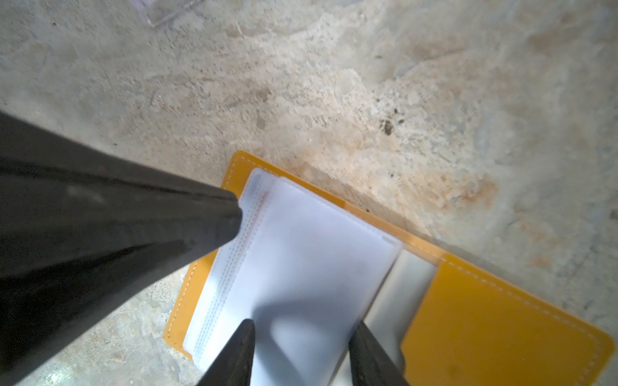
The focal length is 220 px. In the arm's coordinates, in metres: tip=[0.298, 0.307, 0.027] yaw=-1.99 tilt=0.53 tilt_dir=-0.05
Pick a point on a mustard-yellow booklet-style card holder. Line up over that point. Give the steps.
Mustard-yellow booklet-style card holder: at (488, 335)
Where the gripper would land: (295, 332)
Offset right in the image ≈ 0.078 m
Offset up in the image ≈ 0.001 m
Image right, in the arm's axes = (cos(yaw), sin(yaw)) = (cos(-1.99), sin(-1.99)) = (-0.407, -0.913)
Image up, in the arm's axes = (-sin(yaw), cos(yaw)) = (0.913, -0.407)
Move = offset right × image right + offset up × image up = 0.078 × (-0.407, -0.913) + 0.001 × (0.913, -0.407) = (-0.031, -0.072) m
New position = tip + move = (0.298, 0.307) + (-0.031, -0.072) = (0.267, 0.235) m
Distance to move = √((-0.031)² + (-0.072)²) = 0.078 m
Lined up before moving (within 0.02 m)? 0.078 ≥ 0.02, so no
